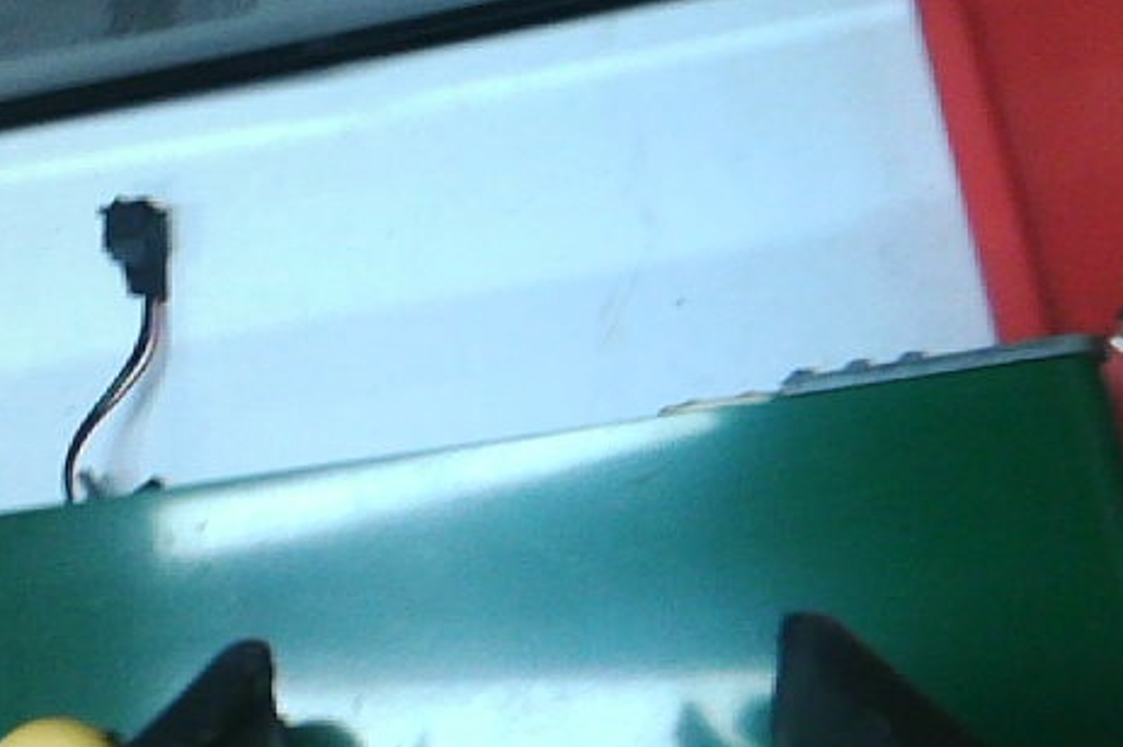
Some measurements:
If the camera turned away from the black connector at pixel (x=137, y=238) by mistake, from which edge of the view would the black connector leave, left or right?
left
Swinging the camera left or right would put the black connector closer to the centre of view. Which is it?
left
